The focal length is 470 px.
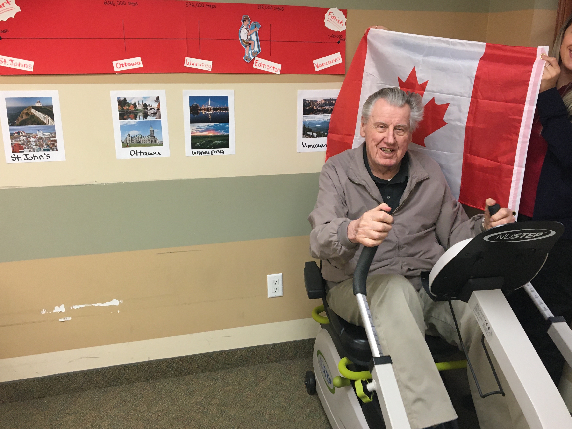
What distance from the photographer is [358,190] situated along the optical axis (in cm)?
178

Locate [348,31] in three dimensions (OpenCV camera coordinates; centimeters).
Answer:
(29, -84, 211)

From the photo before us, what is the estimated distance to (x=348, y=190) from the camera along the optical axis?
178 centimetres

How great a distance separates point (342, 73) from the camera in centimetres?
215

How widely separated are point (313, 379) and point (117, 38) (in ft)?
5.63

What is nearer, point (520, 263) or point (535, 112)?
point (520, 263)

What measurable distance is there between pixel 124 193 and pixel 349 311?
43.7 inches

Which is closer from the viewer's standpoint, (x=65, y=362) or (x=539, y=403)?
(x=539, y=403)

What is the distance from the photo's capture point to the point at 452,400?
84.2 inches

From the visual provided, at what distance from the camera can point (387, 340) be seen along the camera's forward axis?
1459 mm

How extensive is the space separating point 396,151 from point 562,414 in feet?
3.18

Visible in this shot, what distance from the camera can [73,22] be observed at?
1.84 meters

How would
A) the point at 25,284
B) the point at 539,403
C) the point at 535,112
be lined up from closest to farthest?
the point at 539,403 → the point at 535,112 → the point at 25,284

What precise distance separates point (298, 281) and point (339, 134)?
78 centimetres

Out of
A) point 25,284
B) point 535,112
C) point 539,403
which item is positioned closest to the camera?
point 539,403

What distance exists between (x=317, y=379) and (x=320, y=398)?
0.27 feet

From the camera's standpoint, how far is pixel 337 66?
2141 mm

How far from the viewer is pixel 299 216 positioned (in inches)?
90.4

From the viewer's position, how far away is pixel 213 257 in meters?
2.25

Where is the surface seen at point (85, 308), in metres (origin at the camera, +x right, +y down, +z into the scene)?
(-0.91, 0.43, 2.17)

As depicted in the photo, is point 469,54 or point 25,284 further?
point 25,284

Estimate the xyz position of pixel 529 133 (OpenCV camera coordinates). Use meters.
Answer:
(0.88, -0.29, 1.66)

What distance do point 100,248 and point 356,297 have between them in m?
1.29
